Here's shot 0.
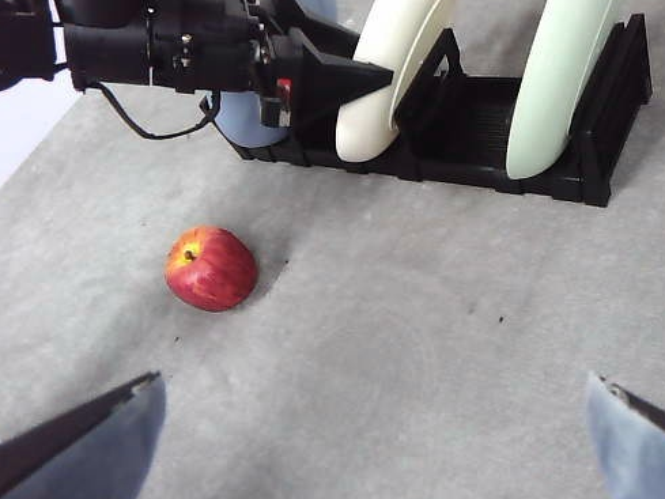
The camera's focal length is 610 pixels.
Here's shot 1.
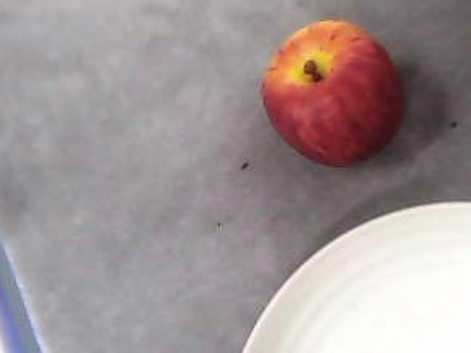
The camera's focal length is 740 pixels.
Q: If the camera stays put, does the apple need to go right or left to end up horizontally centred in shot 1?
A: Left
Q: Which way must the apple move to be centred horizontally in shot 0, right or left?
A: Right
